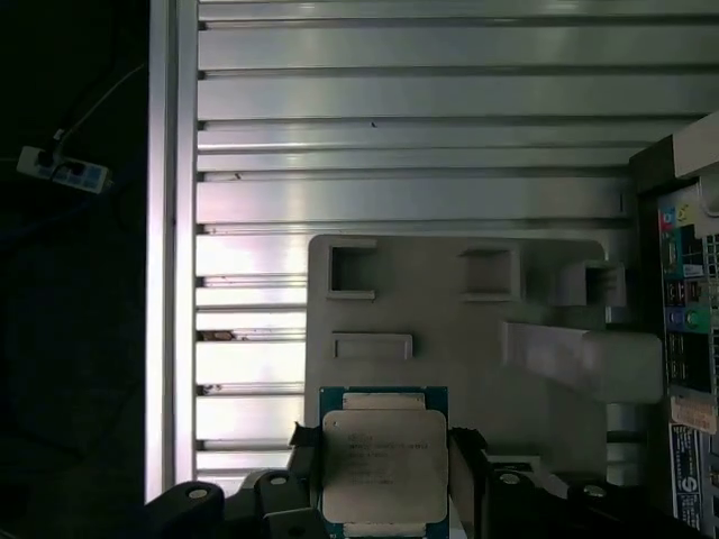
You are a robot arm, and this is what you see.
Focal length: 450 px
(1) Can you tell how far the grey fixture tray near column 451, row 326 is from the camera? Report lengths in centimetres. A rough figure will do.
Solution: 32
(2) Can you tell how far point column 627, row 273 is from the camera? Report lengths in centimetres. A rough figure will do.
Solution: 33
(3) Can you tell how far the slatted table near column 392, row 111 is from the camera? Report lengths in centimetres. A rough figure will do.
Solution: 34
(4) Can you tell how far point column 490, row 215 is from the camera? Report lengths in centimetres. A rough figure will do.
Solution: 33
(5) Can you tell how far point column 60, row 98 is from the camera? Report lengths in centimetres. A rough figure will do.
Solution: 118
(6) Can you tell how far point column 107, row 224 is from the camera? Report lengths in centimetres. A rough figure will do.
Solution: 115
